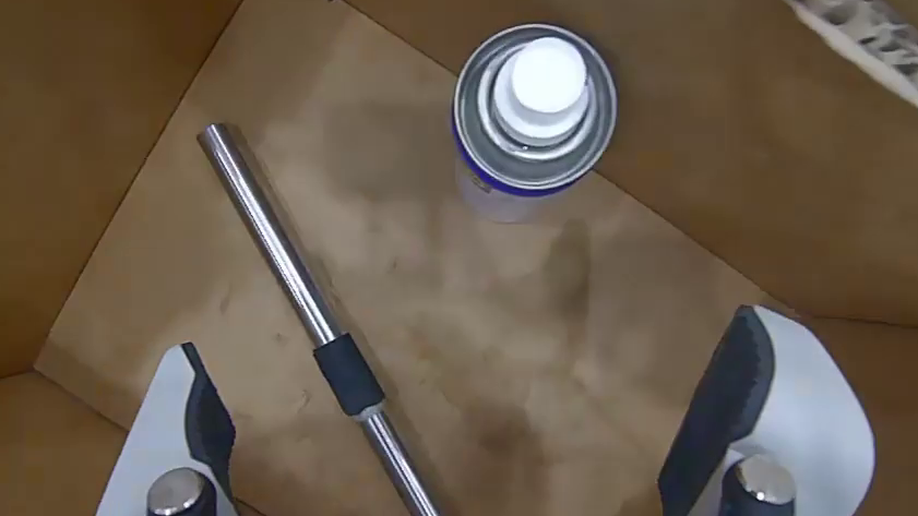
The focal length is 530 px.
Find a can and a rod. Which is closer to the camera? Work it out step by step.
Can: pixel (536, 121), depth: about 12.6 cm
Rod: pixel (333, 348), depth: about 22.2 cm
Compare the depths: 12.6 < 22.2
Answer: can
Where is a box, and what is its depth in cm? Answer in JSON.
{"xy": [19, 75], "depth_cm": 15.5}
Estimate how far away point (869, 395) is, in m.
0.183
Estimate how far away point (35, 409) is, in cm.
21.9
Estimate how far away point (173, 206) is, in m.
0.231
